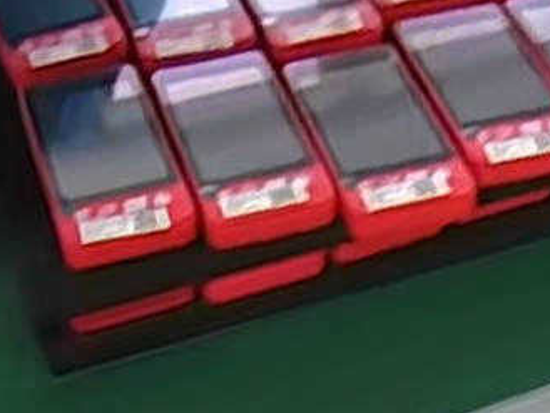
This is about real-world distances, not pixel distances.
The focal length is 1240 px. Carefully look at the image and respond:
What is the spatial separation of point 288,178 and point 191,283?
6.6cm

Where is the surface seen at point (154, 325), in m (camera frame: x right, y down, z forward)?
(-0.056, 0.055, 0.577)

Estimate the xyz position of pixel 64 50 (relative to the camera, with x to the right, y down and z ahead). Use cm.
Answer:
(-10.6, -7.8, 62.8)

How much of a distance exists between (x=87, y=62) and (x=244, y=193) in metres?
0.12

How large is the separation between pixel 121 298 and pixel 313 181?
0.10m

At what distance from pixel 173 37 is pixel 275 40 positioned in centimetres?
5.1

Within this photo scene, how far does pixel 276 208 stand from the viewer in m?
0.56

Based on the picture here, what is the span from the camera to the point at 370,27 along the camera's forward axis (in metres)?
0.65

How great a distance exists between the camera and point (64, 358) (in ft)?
1.87

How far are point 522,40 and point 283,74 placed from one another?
0.13m

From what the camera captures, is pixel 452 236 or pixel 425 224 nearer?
pixel 425 224

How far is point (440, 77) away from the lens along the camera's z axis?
2.077ft

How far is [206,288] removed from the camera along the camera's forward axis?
57.5cm

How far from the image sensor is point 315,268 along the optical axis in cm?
58.8

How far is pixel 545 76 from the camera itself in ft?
2.05

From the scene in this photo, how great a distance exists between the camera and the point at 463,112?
61.2cm

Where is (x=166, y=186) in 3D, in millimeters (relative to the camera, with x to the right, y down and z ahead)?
(-50, -9, 569)

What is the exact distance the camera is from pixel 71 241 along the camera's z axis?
54.7 centimetres

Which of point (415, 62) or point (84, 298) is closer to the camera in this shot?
point (84, 298)

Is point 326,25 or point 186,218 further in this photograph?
point 326,25

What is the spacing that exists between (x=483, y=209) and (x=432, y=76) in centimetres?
8.4
